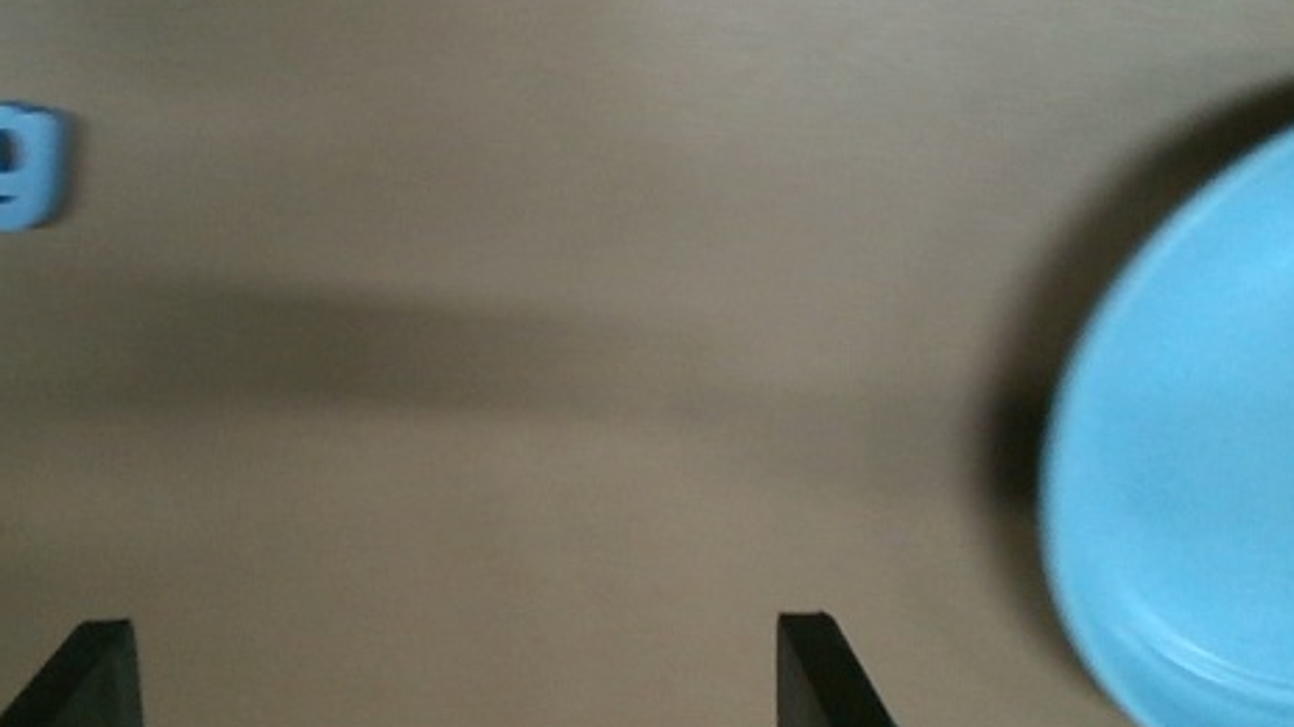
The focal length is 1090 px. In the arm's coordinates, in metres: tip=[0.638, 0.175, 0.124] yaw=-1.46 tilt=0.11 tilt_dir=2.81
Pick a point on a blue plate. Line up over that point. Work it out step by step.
Blue plate: pixel (1284, 482)
Spot straight below the gripper: (507, 357)
Error right in the image: about 0.209 m
Error up in the image: about -0.035 m
Image right, in the arm's axes = (cos(yaw), sin(yaw)) = (cos(-1.46), sin(-1.46)) = (0.111, -0.994)
Image up, in the arm's axes = (-sin(yaw), cos(yaw)) = (0.994, 0.111)
Move = error right * image right + error up * image up = 0.209 * (0.111, -0.994) + (-0.035) * (0.994, 0.111) = (-0.012, -0.212) m
Goal = tip + move = (0.638, 0.175) + (-0.012, -0.212) = (0.626, -0.037) m
Distance to move = sqrt((-0.012)^2 + (-0.212)^2) = 0.212 m
Lined up to begin with (within 0.02 m)? 0.212 >= 0.02, so no
